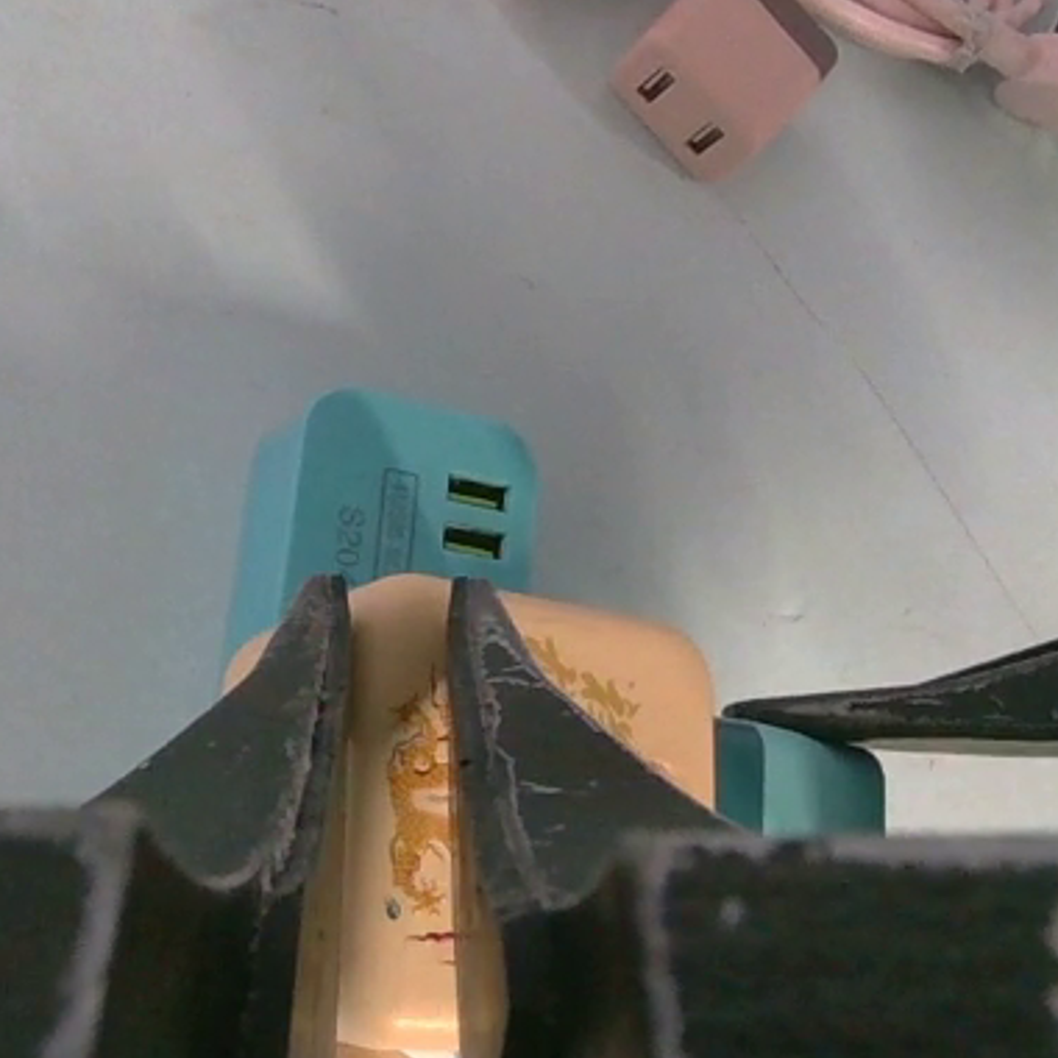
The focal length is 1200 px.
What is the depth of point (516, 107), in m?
0.291
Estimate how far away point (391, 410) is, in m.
0.223
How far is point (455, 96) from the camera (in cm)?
28.4
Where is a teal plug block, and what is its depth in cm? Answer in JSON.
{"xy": [393, 480], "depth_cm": 22.0}
